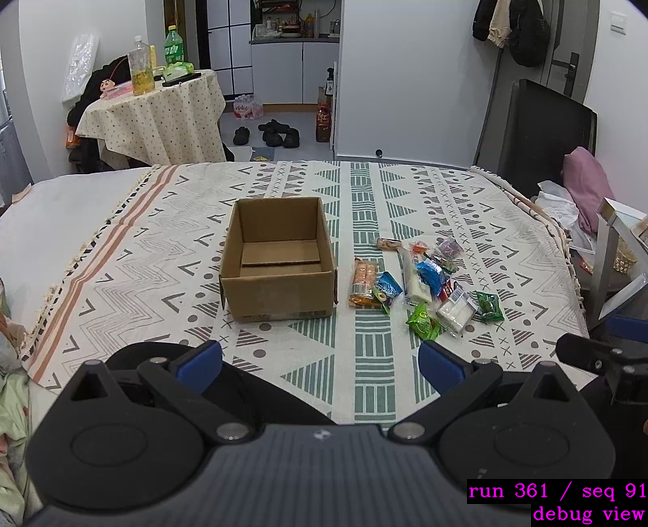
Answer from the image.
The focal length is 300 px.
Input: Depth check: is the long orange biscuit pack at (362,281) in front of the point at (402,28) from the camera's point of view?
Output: Yep
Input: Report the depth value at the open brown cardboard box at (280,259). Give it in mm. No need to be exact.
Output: 529 mm
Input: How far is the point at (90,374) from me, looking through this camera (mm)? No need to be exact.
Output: 69 mm
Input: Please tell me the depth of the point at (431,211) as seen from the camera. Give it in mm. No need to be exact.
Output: 661 mm
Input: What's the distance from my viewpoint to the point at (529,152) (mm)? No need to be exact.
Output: 697 mm
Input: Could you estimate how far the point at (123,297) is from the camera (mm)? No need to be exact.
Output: 457 mm
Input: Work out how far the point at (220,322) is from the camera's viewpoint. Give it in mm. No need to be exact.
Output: 439 mm
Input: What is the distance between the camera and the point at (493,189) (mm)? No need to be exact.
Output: 726 mm
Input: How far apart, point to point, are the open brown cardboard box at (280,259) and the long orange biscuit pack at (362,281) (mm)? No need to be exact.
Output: 153 mm
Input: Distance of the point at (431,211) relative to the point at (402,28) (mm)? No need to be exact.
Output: 1250 mm
